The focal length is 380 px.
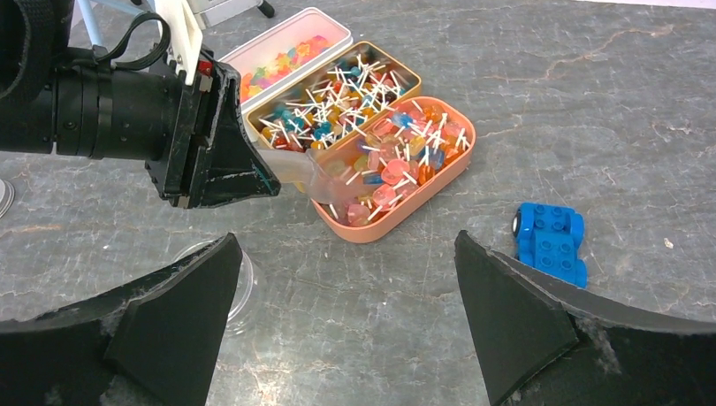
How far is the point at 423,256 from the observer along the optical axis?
39.2 cm

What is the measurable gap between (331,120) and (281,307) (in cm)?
22.7

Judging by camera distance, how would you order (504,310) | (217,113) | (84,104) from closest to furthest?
(504,310) < (84,104) < (217,113)

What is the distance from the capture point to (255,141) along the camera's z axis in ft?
1.627

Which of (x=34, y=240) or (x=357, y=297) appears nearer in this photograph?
(x=357, y=297)

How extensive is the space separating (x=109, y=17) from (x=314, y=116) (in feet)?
1.753

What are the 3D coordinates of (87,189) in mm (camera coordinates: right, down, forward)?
(-358, -18, 493)

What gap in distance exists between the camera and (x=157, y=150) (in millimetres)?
238

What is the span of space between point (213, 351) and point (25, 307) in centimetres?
44.8

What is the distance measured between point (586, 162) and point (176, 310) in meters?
0.450

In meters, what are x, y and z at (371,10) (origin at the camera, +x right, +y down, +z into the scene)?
(0.022, -0.310, 0.611)

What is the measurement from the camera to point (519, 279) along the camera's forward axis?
0.096 meters

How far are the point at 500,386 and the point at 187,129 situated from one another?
0.697 ft

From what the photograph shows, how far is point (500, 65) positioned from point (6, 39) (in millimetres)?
505

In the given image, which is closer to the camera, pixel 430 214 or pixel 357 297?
pixel 357 297

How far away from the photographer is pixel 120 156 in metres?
0.231

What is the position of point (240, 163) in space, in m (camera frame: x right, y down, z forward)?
(-0.088, -0.030, 0.284)

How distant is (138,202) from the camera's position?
1.548 ft

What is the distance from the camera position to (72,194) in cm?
49.3

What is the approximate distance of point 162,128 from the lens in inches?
9.05

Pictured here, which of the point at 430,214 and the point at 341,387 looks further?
the point at 430,214

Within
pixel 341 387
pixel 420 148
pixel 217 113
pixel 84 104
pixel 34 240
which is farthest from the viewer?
pixel 34 240

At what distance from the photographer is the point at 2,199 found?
1.611ft
